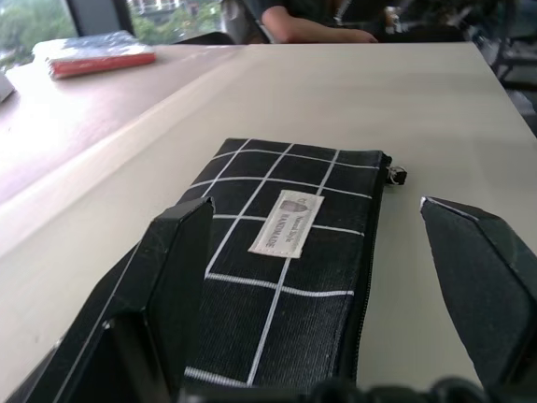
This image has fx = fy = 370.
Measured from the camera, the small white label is 0.20 m away.
